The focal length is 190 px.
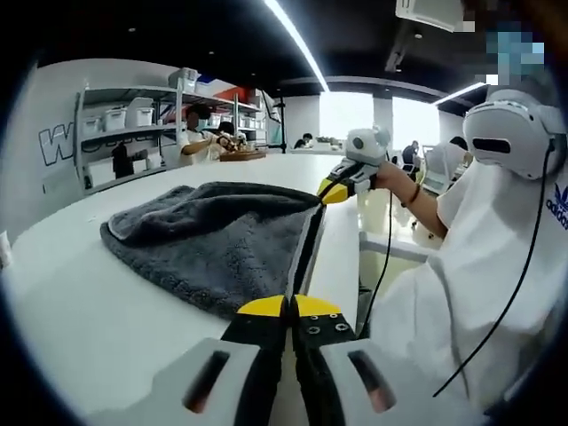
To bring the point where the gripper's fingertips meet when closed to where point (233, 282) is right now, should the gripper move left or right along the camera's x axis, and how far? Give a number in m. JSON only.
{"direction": "left", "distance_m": 0.043}

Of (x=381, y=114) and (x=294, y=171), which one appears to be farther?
(x=381, y=114)

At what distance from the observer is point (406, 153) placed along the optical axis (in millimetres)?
3984

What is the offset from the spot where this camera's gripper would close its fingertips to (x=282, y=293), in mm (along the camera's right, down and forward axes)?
(-1, 11, 10)

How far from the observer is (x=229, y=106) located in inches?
135.08

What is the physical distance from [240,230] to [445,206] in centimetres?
41.7

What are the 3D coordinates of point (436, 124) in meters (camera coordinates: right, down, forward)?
(4.635, -2.741, 3.958)

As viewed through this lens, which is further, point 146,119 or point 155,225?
point 146,119

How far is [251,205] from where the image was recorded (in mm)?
245

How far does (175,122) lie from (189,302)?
3.251 metres

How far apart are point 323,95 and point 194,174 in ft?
18.781

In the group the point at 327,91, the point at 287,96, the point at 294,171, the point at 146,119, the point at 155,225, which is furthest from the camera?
the point at 287,96

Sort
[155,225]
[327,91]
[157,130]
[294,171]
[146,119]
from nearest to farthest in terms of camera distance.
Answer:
1. [155,225]
2. [294,171]
3. [146,119]
4. [157,130]
5. [327,91]

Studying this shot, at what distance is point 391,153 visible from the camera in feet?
16.199

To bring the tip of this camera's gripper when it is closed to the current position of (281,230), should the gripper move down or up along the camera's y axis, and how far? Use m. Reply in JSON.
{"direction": "up", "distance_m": 0.030}

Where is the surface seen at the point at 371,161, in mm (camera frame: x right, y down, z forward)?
(161, -97, 325)

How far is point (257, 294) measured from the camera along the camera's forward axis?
0.442ft

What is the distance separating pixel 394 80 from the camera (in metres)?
3.469

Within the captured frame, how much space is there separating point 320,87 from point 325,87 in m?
0.806

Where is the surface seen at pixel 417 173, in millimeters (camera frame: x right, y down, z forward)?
(2954, -890, 3441)

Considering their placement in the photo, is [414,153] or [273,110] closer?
[273,110]

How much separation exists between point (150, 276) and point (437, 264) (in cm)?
37.9

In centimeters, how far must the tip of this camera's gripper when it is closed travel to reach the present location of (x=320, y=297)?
4.1

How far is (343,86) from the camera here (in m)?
4.472

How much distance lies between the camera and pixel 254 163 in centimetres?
109.4

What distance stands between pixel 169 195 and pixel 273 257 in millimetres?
285

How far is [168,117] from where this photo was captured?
229.2 cm
